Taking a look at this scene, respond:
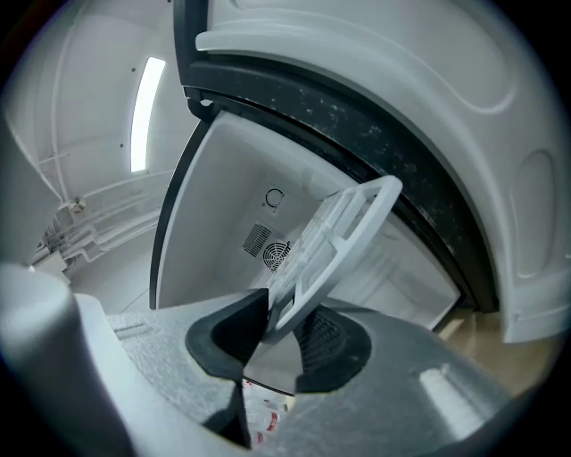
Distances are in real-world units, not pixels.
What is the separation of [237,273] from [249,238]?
119 mm

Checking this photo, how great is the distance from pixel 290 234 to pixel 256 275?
0.514 ft

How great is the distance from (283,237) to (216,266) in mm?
237

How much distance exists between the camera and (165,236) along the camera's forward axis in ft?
0.52

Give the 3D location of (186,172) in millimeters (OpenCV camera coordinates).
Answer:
(-117, -64, 132)

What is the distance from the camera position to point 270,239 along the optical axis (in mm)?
343

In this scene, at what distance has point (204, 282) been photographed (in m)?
0.36

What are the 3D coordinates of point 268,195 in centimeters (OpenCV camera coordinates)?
(-4.2, -7.6, 32.7)

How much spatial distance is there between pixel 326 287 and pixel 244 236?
1.046 feet

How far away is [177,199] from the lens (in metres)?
0.14

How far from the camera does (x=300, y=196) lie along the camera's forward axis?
313 millimetres

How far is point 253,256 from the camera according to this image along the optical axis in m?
0.36

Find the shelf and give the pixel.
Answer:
(343, 227)

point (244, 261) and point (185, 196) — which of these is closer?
point (185, 196)

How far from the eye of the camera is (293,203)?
0.32 metres

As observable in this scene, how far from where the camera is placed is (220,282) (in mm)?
391

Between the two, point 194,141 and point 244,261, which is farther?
point 244,261
